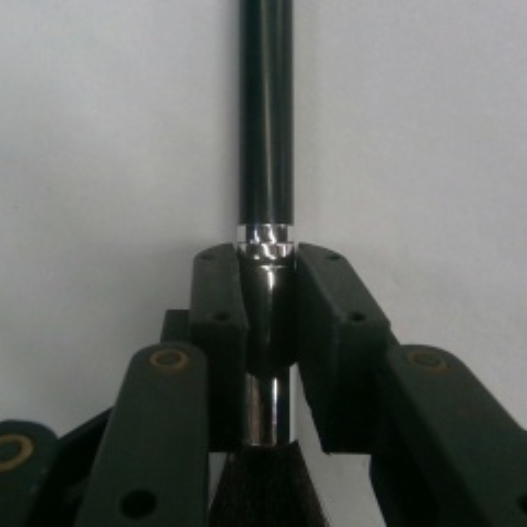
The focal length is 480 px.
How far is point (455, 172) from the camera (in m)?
0.110
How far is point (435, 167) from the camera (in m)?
0.110
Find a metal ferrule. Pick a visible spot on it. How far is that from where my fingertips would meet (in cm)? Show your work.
Where the fingertips would meet: at (258, 291), depth ≈ 11.2 cm
Metal ferrule: at (264, 244), depth ≈ 8.8 cm
Forward = object depth - fingertip depth = 8.8 - 11.2 = -2.4 cm
Right of the fingertips ≈ -0.1 cm
Down from the fingertips ≈ -1.0 cm
Straight-line distance = sqrt(forward^2 + right^2 + down^2) = sqrt((-2.4)^2 + (-0.1)^2 + (-1.0)^2) = 2.6 cm
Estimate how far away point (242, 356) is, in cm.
7.2
